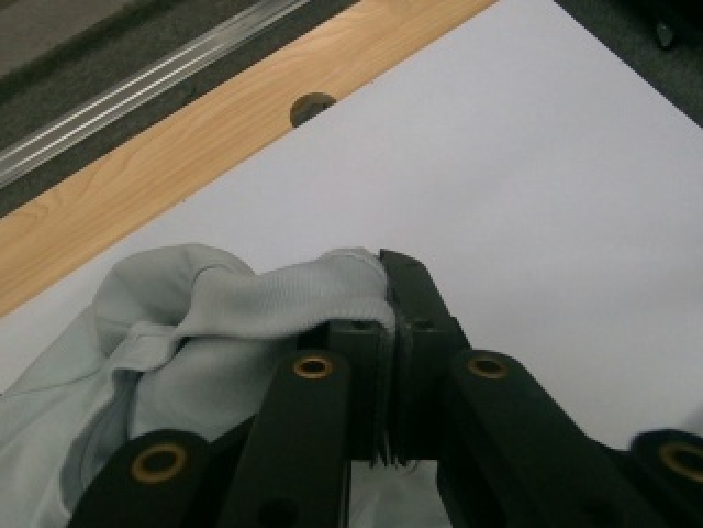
Between the table at column 132, row 188 and the garment at column 275, row 306, the one that lies farther from the camera is the table.
Along the camera's viewing axis, the surface at column 73, row 36 is 47.3 inches out.
Judging by eye, the surface at column 690, row 89 is 46.2 inches from the camera.
The distance from the camera to the surface at column 216, row 106 is 17.8 inches.
